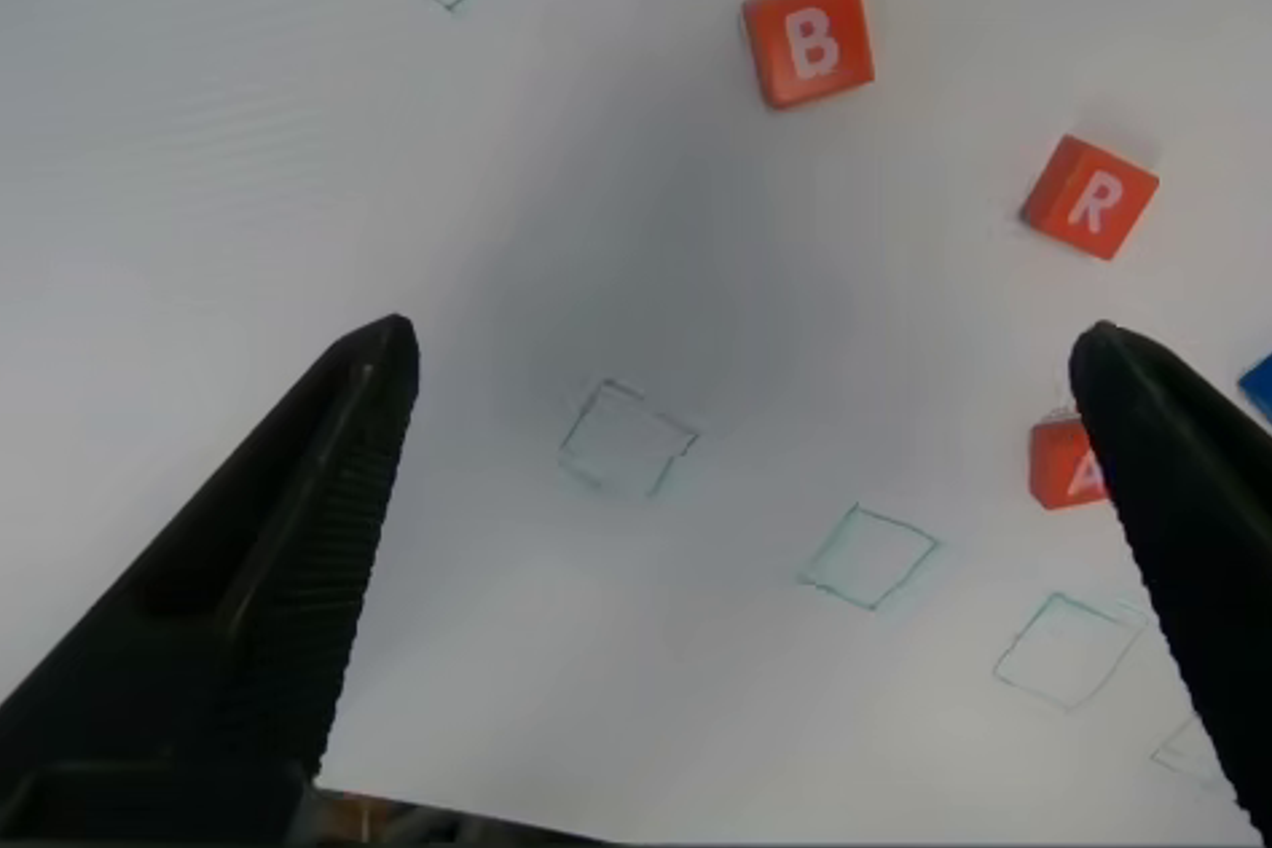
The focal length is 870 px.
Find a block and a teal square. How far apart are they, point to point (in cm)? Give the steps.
Block: at (809, 36), depth ~ 23.6 cm
Teal square: at (876, 554), depth ~ 34.2 cm
Gap across the image ~ 16.8 cm
Depth gap = 34.2 - 23.6 = 10.6 cm
Total distance = sqrt(gap across the image**2 + depth gap**2) = sqrt(16.8**2 + 10.6**2) = 19.9 cm
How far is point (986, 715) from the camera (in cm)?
39.3
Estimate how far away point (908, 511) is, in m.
0.334
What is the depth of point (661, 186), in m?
0.266
